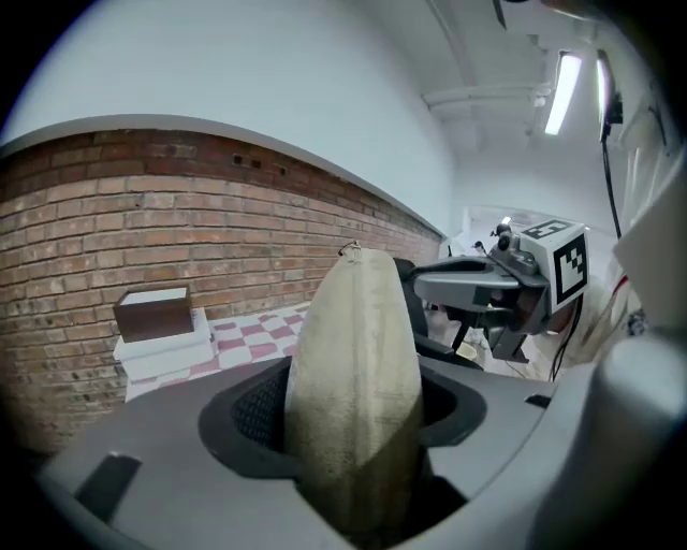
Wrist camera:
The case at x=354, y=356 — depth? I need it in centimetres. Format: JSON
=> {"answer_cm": 7.9}
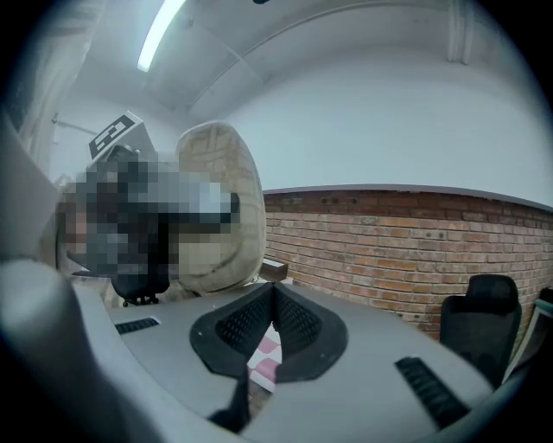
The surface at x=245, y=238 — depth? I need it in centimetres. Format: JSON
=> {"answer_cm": 10.6}
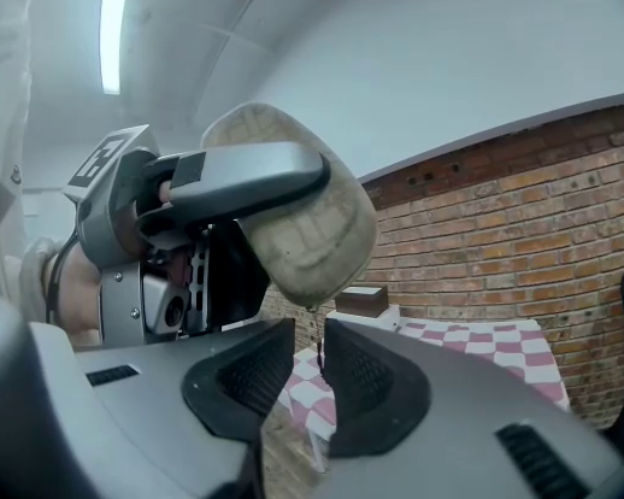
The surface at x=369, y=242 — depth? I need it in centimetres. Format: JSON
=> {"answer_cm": 10.9}
